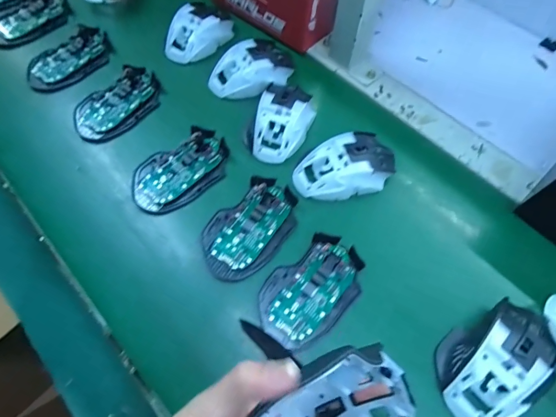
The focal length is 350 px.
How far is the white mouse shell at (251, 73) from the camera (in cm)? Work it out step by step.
Opposite edges: (207, 86), (289, 55)
Physical size ≈ 11.3 cm
Size in the image = √((289 - 207)² + (86 - 55)²) = 88 px
Depth = focal length × physical size / size in the image = 350 × 11.3 / 88 = 44.9 cm
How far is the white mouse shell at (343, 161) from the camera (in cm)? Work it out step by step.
Opposite edges: (292, 179), (394, 155)
Physical size ≈ 11.5 cm
Size in the image = √((394 - 292)² + (179 - 155)²) = 105 px
Depth = focal length × physical size / size in the image = 350 × 11.5 / 105 = 38.3 cm
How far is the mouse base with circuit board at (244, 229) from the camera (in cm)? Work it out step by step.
Opposite edges: (208, 269), (289, 188)
Physical size ≈ 11.6 cm
Size in the image = √((289 - 208)² + (269 - 188)²) = 115 px
Depth = focal length × physical size / size in the image = 350 × 11.6 / 115 = 35.3 cm
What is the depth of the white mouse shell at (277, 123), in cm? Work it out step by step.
Opposite edges: (296, 85), (266, 163)
Physical size ≈ 9.8 cm
Size in the image = √((296 - 266)² + (163 - 85)²) = 84 px
Depth = focal length × physical size / size in the image = 350 × 9.8 / 84 = 40.8 cm
